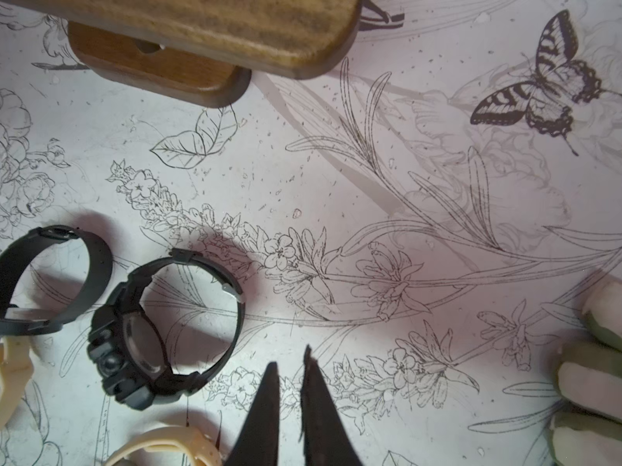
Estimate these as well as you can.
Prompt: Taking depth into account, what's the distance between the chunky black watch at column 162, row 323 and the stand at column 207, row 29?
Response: Looks like 163 millimeters.

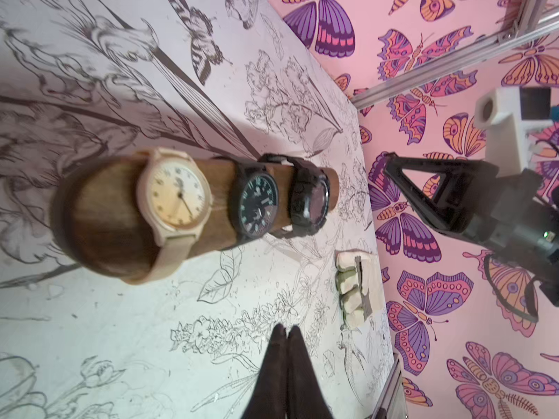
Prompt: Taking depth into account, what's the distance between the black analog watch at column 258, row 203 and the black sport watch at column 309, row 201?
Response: Looks like 51 millimeters.

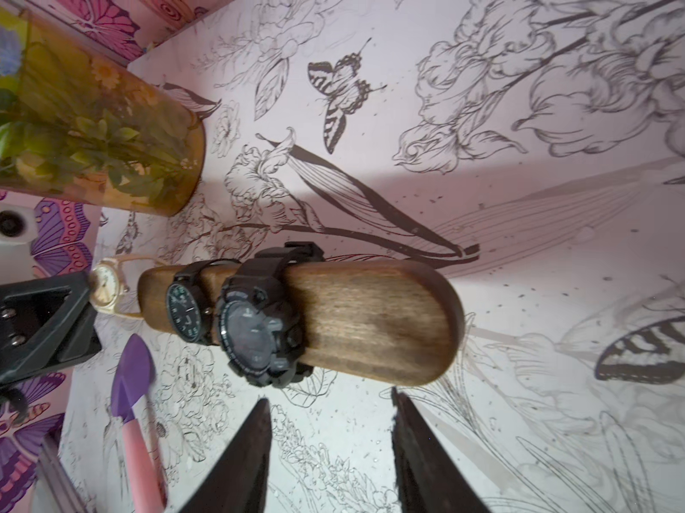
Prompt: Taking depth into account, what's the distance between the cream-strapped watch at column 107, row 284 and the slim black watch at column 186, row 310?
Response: Looks like 83 millimeters.

